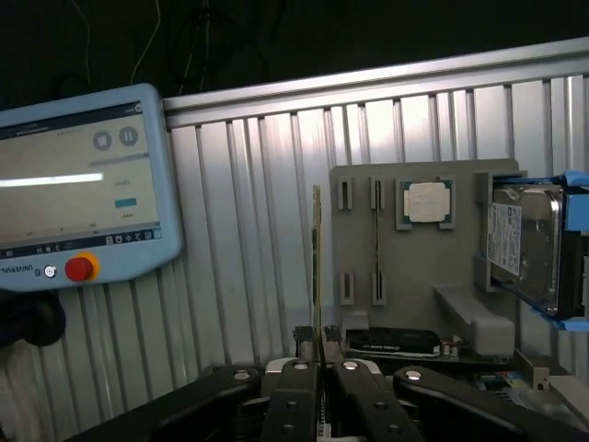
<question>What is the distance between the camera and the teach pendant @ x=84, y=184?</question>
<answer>Approximately 0.440 m.</answer>
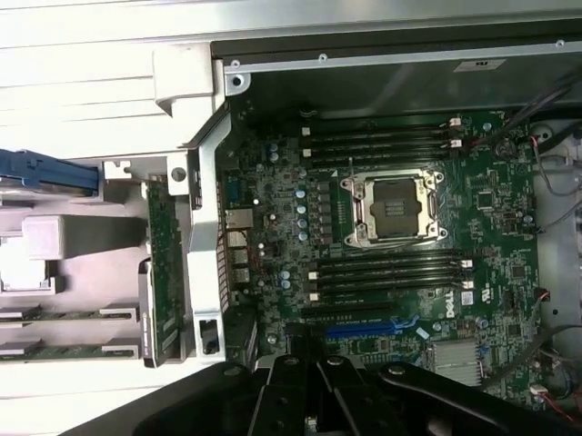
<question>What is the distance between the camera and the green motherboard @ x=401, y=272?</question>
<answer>Approximately 0.352 m.</answer>
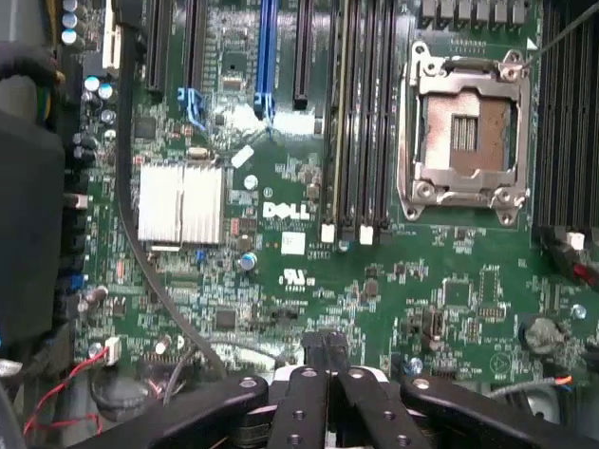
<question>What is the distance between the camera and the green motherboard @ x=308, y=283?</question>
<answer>Approximately 0.212 m.</answer>
